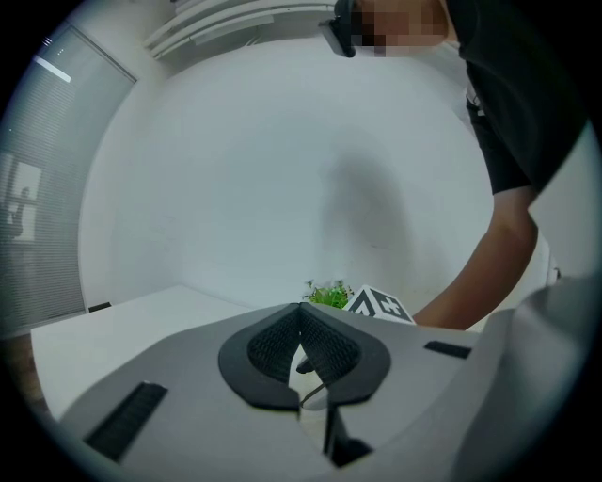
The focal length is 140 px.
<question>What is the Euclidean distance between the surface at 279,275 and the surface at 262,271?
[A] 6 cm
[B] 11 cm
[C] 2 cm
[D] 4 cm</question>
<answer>[A] 6 cm</answer>
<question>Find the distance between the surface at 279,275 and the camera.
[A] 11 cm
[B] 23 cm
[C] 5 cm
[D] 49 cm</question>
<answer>[D] 49 cm</answer>
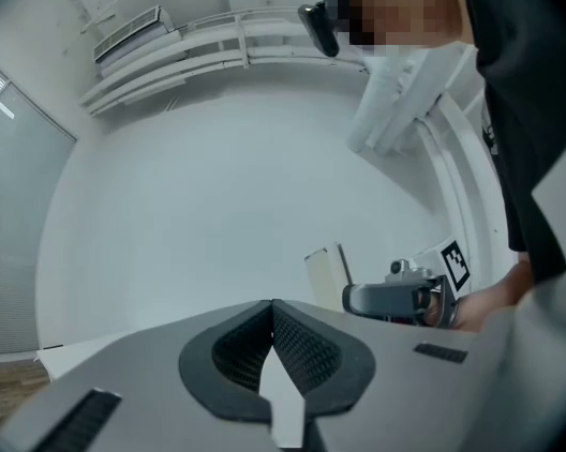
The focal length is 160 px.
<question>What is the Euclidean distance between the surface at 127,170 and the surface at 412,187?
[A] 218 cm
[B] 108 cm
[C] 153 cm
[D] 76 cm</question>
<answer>[A] 218 cm</answer>
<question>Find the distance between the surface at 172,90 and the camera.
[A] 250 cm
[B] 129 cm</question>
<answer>[B] 129 cm</answer>
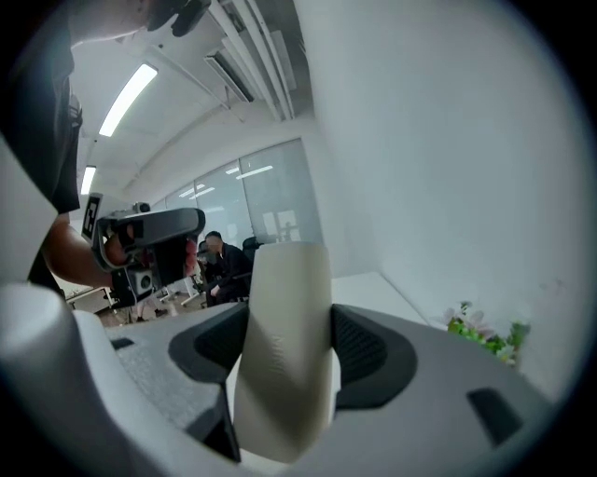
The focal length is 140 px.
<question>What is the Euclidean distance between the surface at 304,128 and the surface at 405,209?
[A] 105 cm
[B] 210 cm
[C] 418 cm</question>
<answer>[B] 210 cm</answer>
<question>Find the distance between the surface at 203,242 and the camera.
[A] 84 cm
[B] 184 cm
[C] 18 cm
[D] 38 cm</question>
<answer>[B] 184 cm</answer>
